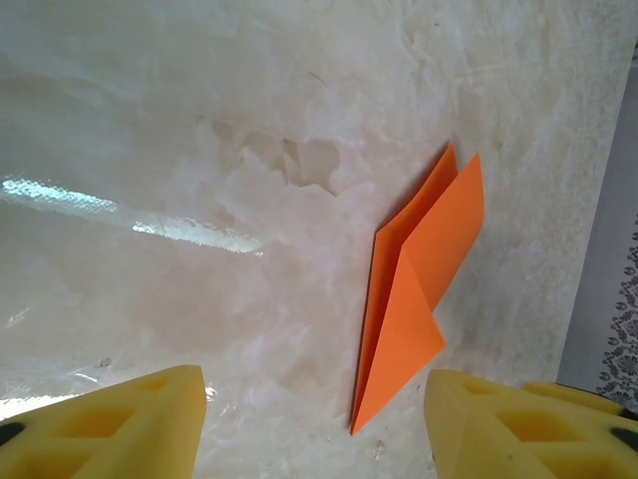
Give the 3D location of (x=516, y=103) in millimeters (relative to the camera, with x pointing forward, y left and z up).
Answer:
(351, -184, 126)

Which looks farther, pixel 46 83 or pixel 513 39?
pixel 513 39

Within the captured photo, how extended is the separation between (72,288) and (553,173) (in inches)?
19.19

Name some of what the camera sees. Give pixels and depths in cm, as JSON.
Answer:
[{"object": "paper", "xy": [414, 300], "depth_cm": 27.7}]

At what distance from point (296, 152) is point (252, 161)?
0.03 meters

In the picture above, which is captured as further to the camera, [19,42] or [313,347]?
[313,347]

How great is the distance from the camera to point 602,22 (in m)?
0.48

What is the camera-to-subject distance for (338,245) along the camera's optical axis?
22.3 cm

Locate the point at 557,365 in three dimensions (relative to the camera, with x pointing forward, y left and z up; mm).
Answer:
(595, -376, -188)

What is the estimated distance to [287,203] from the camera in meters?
0.19

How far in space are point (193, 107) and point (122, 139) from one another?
0.03 m

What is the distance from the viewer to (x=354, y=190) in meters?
0.22

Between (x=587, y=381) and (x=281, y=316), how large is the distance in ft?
2.26

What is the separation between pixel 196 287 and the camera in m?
0.17

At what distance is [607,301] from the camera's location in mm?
651

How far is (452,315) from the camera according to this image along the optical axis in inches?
13.00

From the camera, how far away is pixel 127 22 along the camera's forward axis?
134 mm

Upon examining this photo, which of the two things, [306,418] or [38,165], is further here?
[306,418]
